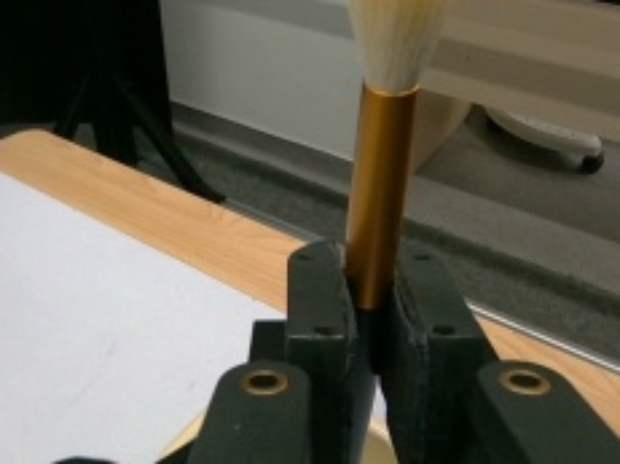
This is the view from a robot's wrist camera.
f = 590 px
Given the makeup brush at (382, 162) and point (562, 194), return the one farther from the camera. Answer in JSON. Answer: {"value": "point (562, 194)"}
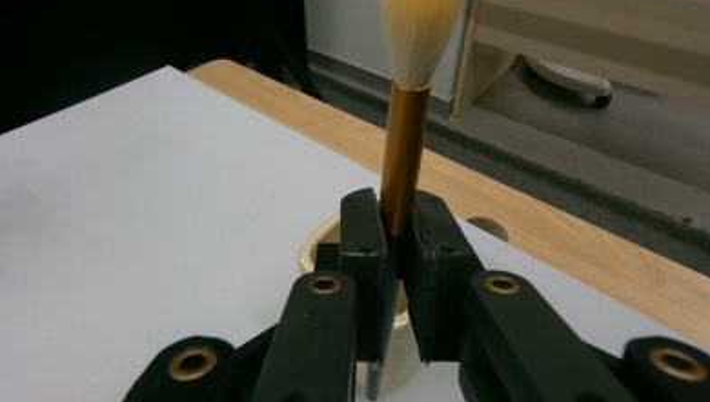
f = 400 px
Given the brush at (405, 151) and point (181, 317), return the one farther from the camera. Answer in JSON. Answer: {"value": "point (181, 317)"}
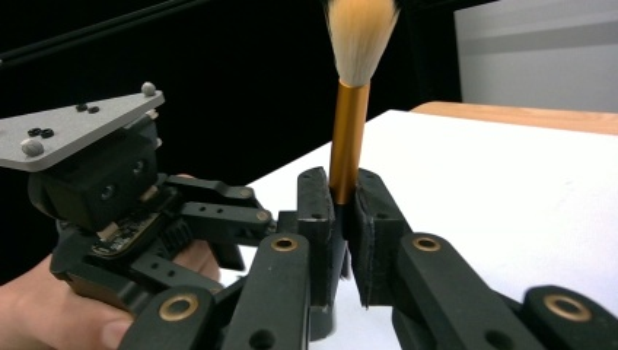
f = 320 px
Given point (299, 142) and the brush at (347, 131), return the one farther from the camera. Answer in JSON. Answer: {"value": "point (299, 142)"}
